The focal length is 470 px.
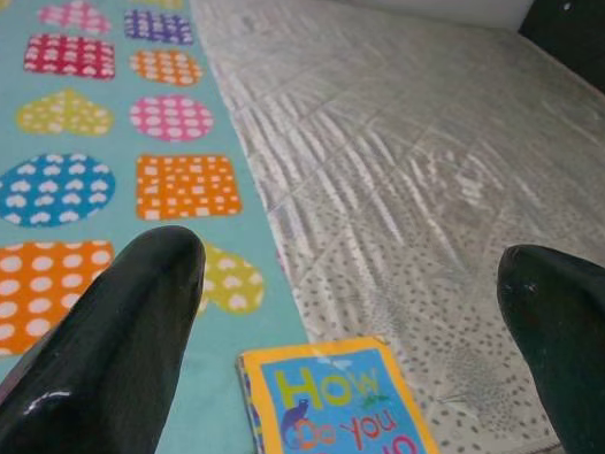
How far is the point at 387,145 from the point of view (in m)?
0.83

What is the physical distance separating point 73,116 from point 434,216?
54.5 centimetres

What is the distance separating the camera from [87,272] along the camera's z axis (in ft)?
1.61

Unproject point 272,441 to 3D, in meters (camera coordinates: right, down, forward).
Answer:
(-0.025, 0.179, 0.387)

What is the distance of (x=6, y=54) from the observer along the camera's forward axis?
74.3 cm

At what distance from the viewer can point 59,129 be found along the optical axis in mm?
651

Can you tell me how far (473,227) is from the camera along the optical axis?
70.7 cm

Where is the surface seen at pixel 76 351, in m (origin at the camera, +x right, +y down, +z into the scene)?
(-0.029, 0.016, 0.062)

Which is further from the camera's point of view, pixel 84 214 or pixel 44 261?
pixel 84 214

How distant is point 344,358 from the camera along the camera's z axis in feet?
1.54

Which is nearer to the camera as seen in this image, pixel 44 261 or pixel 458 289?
pixel 44 261

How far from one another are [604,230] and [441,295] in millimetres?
427

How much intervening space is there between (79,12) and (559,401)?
1041 mm

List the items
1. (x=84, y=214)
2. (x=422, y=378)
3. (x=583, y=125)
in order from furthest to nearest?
(x=583, y=125), (x=84, y=214), (x=422, y=378)

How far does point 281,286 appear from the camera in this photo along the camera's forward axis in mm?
531

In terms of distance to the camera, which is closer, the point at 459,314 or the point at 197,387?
the point at 197,387

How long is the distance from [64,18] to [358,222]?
0.67m

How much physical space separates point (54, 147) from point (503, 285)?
0.65 meters

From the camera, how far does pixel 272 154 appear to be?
2.376 feet

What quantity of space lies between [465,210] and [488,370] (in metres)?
0.30

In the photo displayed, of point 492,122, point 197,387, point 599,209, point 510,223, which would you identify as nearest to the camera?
point 197,387

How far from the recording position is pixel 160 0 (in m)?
1.04

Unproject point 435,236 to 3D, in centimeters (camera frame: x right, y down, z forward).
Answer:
(19.3, 1.4, 66.7)
